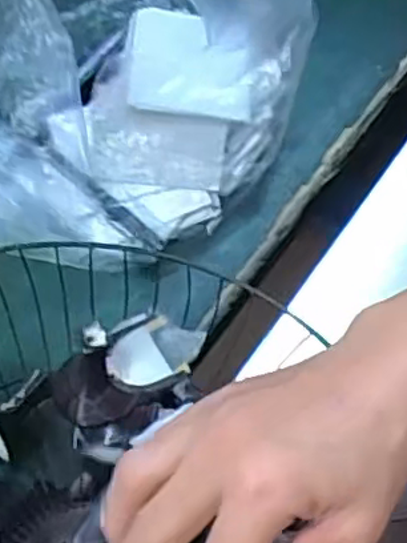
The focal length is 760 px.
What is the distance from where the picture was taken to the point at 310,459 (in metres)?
0.26

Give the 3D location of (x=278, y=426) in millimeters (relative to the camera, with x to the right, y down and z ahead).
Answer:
(27, 57, 271)

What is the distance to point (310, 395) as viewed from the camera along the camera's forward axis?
280 mm

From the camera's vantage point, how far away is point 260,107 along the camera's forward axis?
1.795 feet

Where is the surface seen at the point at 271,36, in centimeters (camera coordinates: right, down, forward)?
(4.6, -15.0, 52.0)

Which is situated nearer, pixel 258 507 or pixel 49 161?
pixel 258 507

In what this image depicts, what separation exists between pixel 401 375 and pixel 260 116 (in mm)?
305

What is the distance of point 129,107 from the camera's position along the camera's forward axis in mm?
523

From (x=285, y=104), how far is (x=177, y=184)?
0.331 ft

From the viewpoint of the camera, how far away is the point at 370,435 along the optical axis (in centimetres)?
27.0

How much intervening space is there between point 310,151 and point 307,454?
0.36 metres

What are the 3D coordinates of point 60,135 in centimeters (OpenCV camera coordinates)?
(-8.7, -8.1, 50.2)

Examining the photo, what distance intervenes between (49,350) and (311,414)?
22.2cm

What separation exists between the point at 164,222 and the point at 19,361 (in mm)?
131

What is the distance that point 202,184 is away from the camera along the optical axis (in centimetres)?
51.9

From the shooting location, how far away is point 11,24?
503 millimetres

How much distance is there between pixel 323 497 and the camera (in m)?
0.26

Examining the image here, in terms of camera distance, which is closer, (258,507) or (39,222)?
(258,507)

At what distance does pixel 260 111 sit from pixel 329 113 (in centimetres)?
7.6

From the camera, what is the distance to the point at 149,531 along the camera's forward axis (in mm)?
274
